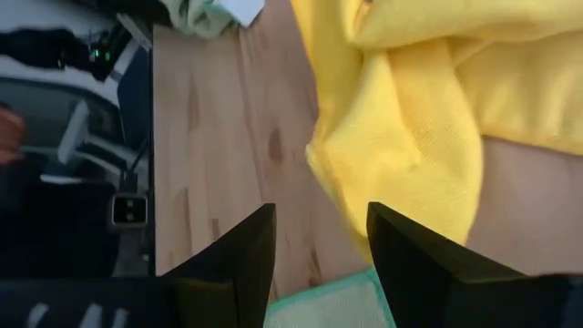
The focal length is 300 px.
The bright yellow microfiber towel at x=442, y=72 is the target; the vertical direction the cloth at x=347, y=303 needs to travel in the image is up.
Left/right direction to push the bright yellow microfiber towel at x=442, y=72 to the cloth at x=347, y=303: left.
